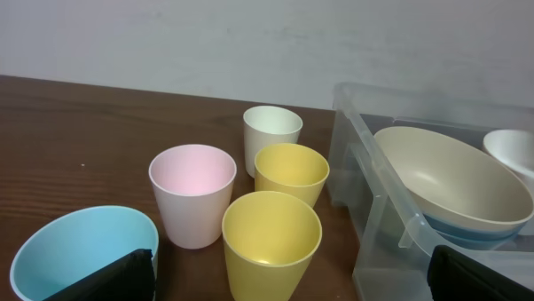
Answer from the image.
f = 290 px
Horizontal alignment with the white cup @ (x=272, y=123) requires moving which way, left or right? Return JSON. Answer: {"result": "left"}
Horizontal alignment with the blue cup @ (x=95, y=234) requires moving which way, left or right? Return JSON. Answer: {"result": "left"}
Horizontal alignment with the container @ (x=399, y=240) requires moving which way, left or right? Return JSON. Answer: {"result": "right"}
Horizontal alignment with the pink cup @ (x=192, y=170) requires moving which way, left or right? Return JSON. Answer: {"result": "left"}
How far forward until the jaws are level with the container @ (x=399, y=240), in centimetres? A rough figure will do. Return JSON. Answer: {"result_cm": 8}
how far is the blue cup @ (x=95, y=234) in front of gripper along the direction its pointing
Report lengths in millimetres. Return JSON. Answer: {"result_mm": 92}
